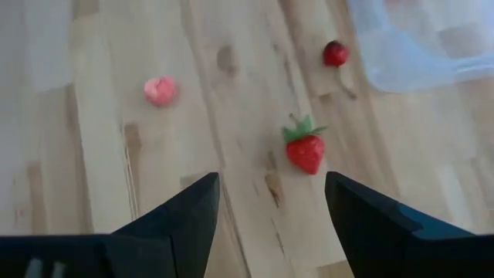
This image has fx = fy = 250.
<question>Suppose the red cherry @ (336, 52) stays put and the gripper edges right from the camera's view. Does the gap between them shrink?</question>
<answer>yes</answer>
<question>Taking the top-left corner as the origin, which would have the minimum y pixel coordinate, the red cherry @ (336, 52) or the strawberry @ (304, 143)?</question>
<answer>the red cherry</answer>
